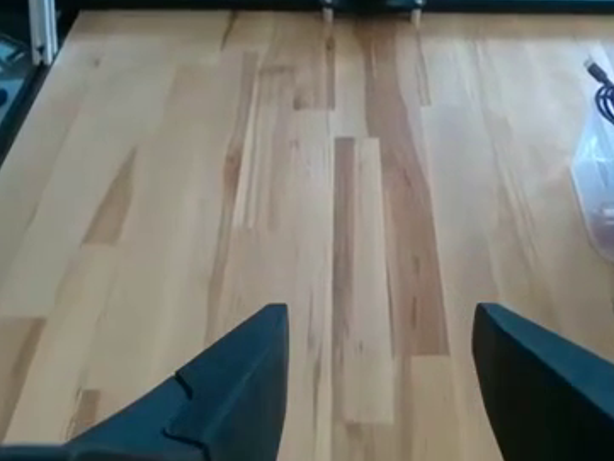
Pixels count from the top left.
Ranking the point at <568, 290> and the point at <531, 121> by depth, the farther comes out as the point at <531, 121>.
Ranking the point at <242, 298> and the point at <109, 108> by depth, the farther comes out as the point at <109, 108>.
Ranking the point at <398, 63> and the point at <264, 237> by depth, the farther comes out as the point at <398, 63>.
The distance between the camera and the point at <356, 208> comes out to 49.3 centimetres.
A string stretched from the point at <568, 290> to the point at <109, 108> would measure 47.8 centimetres.
